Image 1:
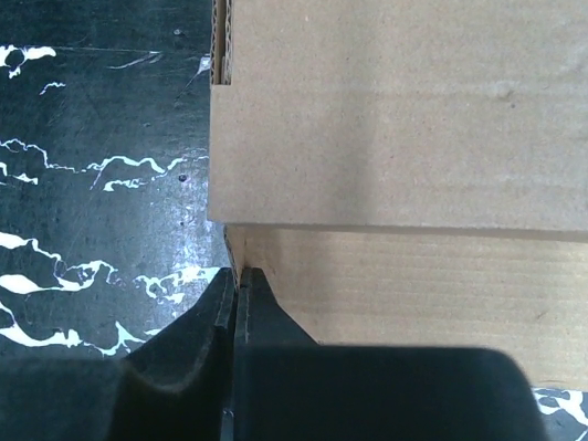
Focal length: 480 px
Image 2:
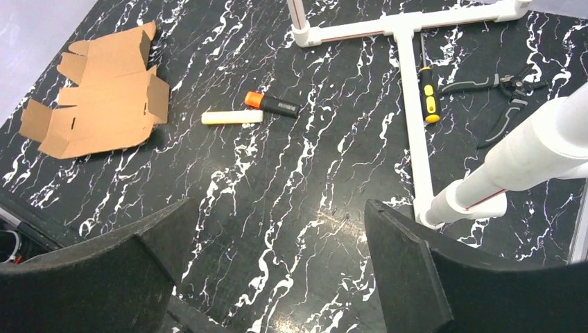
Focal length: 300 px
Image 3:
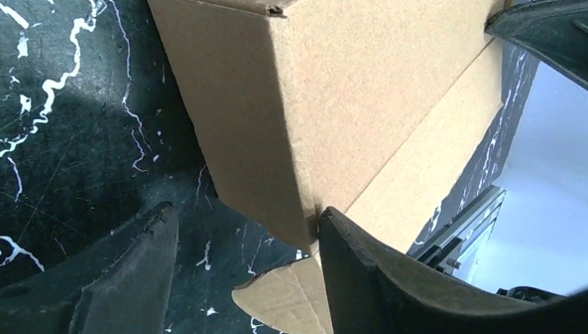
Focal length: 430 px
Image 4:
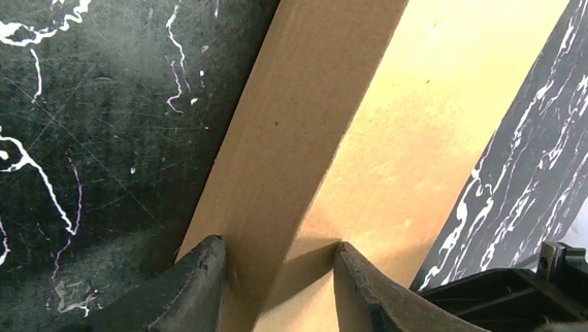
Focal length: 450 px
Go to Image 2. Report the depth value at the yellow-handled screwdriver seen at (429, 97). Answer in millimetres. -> 484 mm
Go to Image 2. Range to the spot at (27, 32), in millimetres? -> 711 mm
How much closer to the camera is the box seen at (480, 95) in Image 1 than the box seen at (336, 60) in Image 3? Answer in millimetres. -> 20 mm
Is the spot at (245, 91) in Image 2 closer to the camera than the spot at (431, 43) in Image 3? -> nope
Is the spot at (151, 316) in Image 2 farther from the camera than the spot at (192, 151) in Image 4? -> nope
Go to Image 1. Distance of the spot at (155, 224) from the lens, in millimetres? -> 159 mm
